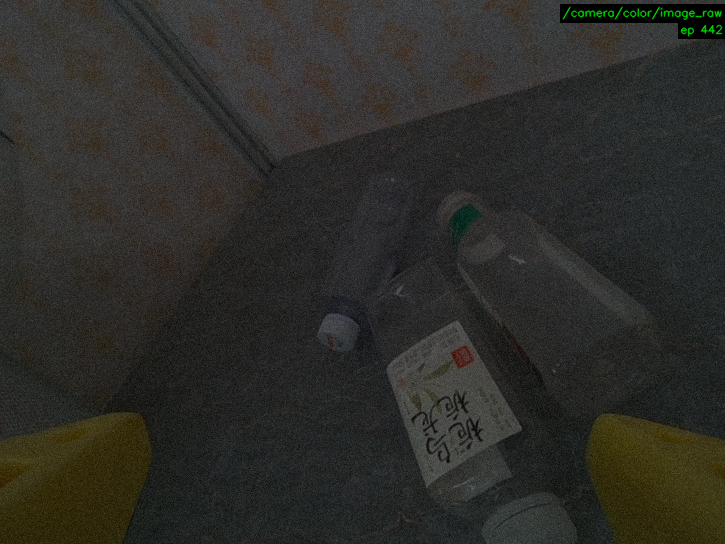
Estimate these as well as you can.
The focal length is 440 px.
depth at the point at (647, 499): 8 centimetres
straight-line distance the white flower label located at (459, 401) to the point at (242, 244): 47 centimetres
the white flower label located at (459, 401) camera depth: 24 centimetres
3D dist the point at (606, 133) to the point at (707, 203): 12 centimetres
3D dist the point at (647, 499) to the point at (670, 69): 45 centimetres
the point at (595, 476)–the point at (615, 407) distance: 18 centimetres
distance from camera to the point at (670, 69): 40 centimetres
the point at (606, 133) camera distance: 39 centimetres
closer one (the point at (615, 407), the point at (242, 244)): the point at (615, 407)
